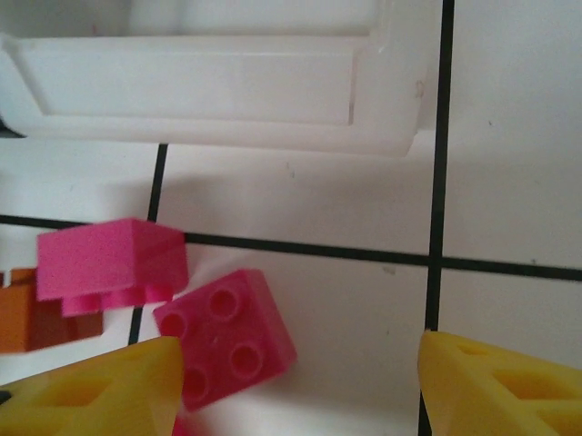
Query: Approaching the pink brick at (227, 322) to sweep it apart from the orange lego at (33, 324): come at it from the right or left, in camera terms?
Result: left
Query: To shift the view from the pink brick at (227, 322) toward the orange lego at (33, 324), should the camera pan right or left?
Result: left
